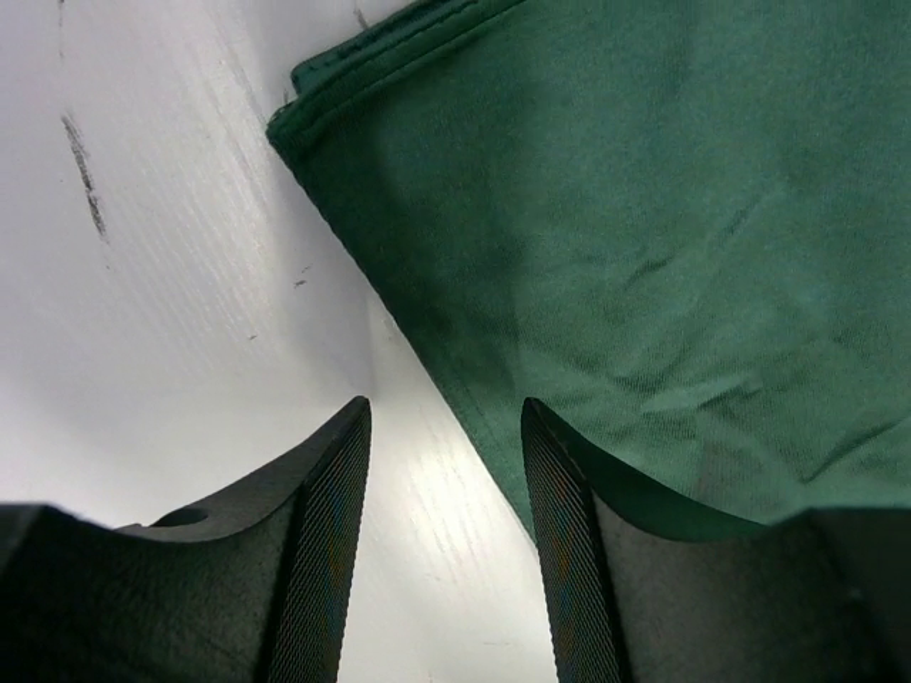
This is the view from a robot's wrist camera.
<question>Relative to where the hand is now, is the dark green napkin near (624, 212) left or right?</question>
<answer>right</answer>
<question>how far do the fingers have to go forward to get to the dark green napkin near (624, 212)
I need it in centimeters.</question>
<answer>2.3 cm</answer>
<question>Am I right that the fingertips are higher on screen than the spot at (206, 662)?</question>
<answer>yes</answer>
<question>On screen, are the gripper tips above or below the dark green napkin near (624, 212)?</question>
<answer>below</answer>
